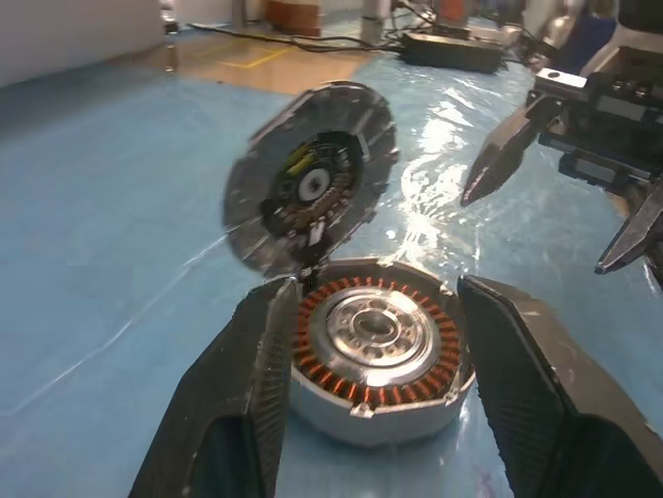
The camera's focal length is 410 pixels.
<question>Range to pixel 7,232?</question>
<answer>10.7 in.</answer>
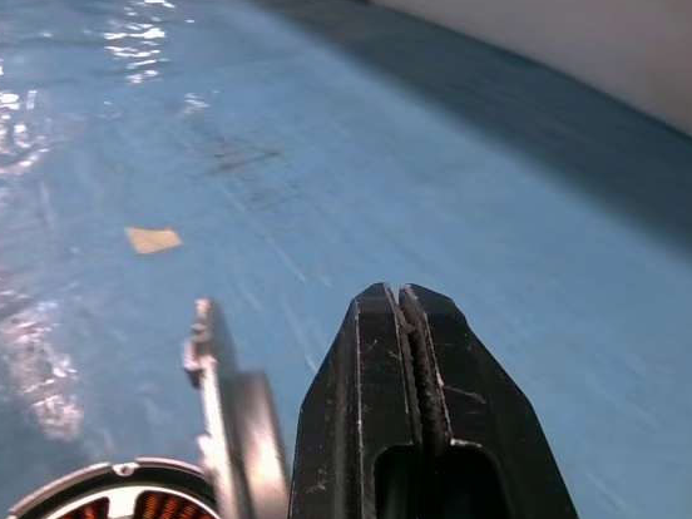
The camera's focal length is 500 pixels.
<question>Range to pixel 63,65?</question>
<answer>18.3 in.</answer>
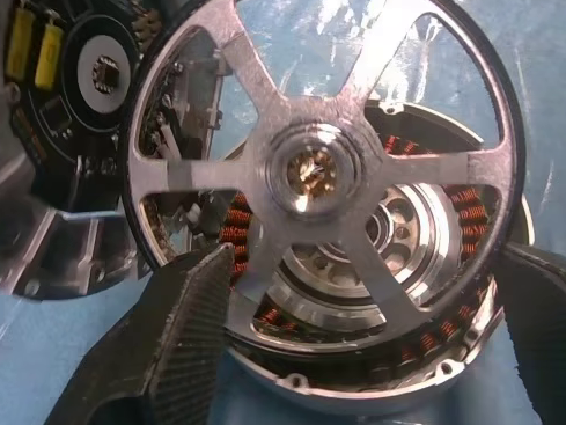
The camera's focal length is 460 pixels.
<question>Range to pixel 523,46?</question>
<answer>8.2 in.</answer>
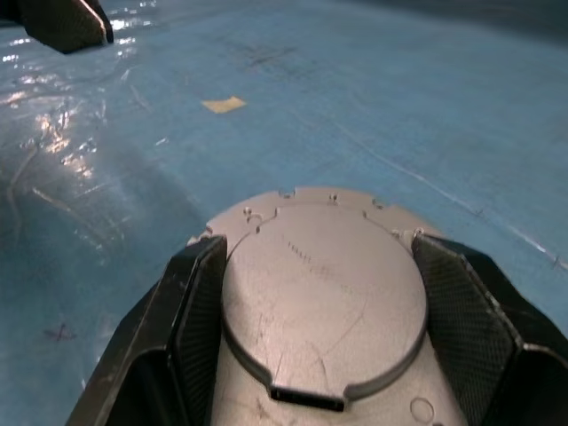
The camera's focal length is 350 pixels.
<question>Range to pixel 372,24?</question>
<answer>15.6 in.</answer>
